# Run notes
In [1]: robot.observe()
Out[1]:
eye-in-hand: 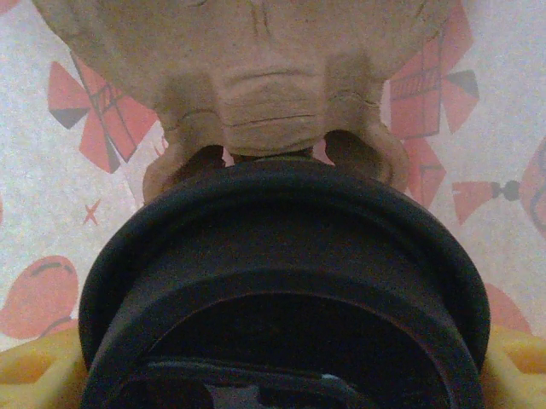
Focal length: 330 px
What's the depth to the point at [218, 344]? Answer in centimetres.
The range from the camera to the point at [218, 344] is 5.8 cm.
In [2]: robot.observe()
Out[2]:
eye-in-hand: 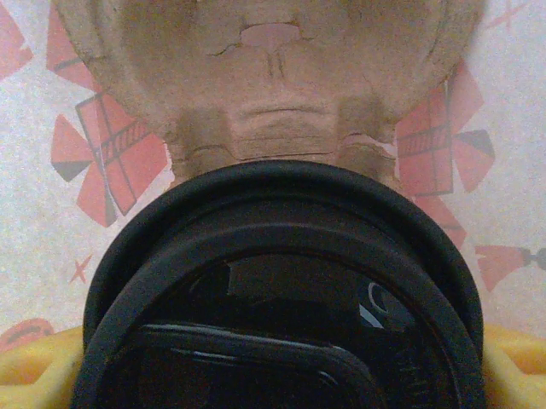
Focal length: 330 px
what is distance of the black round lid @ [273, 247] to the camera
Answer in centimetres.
Looking through the camera, the black round lid @ [273, 247] is about 5.8 cm away.
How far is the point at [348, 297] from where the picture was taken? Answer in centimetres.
From the viewpoint of this photo, the point at [348, 297] is 6.1 cm away.
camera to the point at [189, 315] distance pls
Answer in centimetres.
From the lens, the point at [189, 315] is about 6.0 cm away.
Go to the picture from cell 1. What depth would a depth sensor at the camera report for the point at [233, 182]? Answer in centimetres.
The distance between the camera and the point at [233, 182] comes out to 6.0 cm.
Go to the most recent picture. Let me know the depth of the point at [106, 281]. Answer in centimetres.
The distance from the camera to the point at [106, 281] is 6.9 cm.
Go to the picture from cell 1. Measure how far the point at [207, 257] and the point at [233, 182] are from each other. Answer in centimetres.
The direct distance between the point at [207, 257] and the point at [233, 182] works out to 1.4 cm.
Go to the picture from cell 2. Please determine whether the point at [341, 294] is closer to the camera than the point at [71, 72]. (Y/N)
Y.
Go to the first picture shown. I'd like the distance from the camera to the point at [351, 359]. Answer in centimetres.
The point at [351, 359] is at a depth of 6.0 cm.
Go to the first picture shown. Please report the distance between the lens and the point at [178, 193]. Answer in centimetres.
Relative to the camera, the point at [178, 193] sits at a depth of 6.2 cm.
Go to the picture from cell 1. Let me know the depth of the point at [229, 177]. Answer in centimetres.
The range from the camera to the point at [229, 177] is 6.1 cm.
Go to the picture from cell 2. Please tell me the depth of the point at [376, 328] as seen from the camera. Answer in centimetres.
The point at [376, 328] has a depth from the camera of 6.1 cm.
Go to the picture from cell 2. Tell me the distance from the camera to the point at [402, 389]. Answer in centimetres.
The point at [402, 389] is at a depth of 5.7 cm.
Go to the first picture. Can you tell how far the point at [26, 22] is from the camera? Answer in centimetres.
The point at [26, 22] sits 15.2 cm from the camera.
